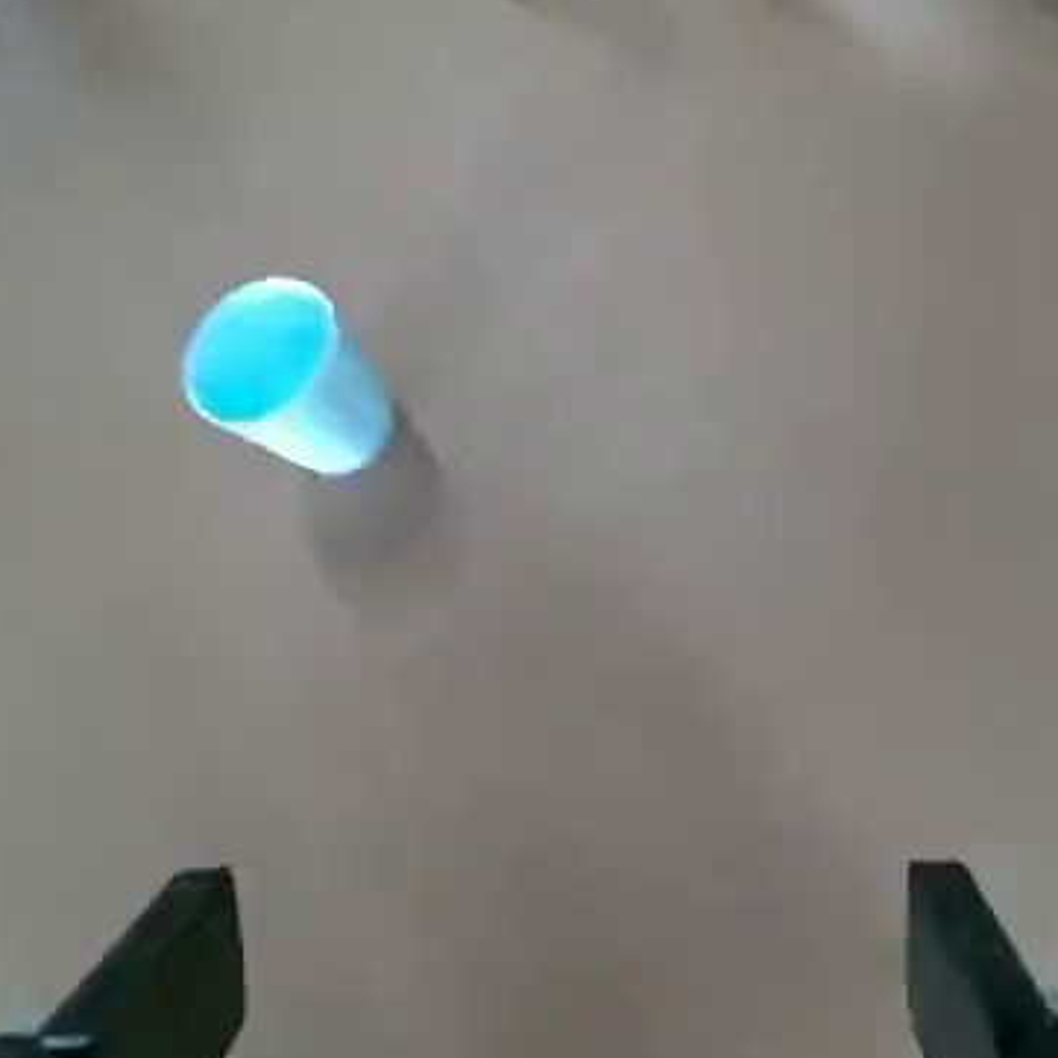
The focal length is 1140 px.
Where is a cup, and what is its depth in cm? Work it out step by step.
Position in the image: (320, 397)
Endpoints: (199, 323), (393, 420)
Size in the image = sqrt((393 - 199)**2 + (420 - 323)**2) = 217 px
True size ~ 10.1 cm
Distance = focal length * true size / size in the image = 1140 * 10.1 / 217 = 53.1 cm
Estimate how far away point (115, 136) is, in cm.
72.9
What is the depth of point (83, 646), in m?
0.579
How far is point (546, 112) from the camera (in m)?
0.637
